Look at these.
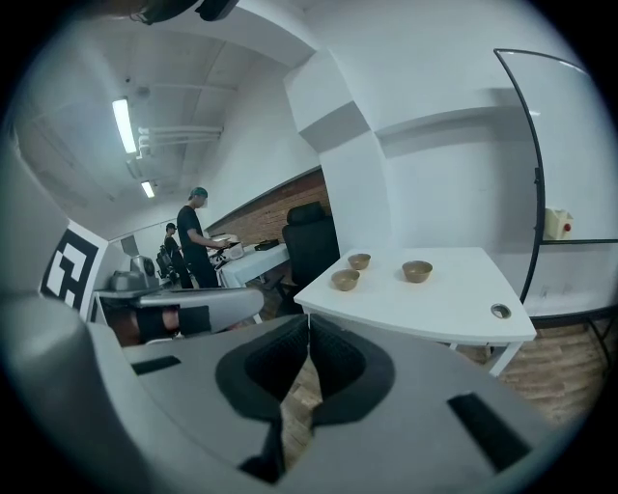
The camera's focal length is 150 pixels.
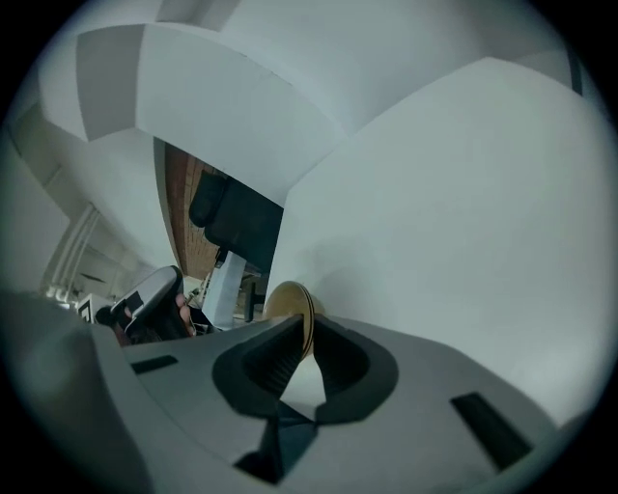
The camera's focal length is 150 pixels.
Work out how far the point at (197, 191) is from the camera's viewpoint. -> 68 cm
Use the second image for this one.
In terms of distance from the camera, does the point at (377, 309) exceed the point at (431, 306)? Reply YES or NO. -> YES
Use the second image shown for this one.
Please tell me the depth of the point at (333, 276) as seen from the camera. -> 22 cm
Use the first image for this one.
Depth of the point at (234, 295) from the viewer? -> 10 cm
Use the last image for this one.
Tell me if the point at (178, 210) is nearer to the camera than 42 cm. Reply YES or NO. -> NO
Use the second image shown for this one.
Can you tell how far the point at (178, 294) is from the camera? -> 15 cm
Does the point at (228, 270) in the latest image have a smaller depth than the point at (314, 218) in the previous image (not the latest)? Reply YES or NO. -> YES
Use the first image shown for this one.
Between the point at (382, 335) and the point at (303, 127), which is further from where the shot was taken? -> the point at (303, 127)
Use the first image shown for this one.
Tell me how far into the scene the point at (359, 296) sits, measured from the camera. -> 49 cm
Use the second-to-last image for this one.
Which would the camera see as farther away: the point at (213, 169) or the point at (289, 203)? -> the point at (213, 169)
